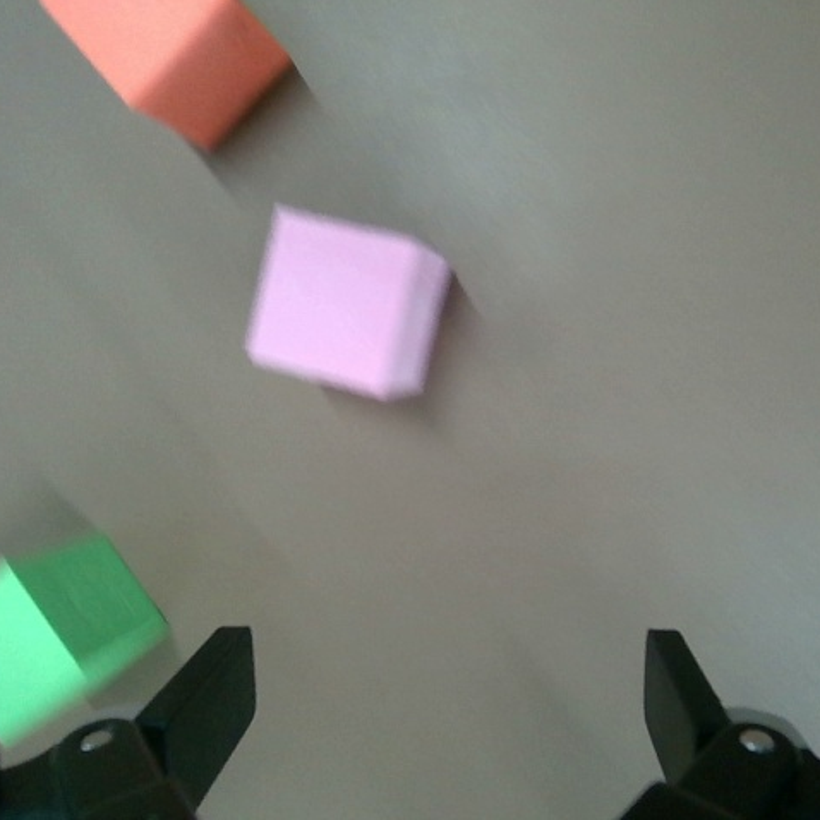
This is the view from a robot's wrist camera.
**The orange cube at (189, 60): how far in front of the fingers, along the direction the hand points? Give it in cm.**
13.0cm

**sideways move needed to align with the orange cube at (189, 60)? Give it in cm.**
left: 11.6cm

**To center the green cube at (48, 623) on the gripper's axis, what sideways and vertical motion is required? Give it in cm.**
left: 19.3cm; down: 4.5cm

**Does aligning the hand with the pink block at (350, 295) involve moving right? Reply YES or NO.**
NO

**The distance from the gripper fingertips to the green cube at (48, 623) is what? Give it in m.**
0.239m

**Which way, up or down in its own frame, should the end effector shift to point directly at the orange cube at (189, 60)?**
up

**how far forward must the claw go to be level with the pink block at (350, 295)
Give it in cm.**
11.3cm

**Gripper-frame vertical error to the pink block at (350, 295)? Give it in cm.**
up: 10.1cm

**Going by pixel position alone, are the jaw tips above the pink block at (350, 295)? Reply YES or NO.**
NO

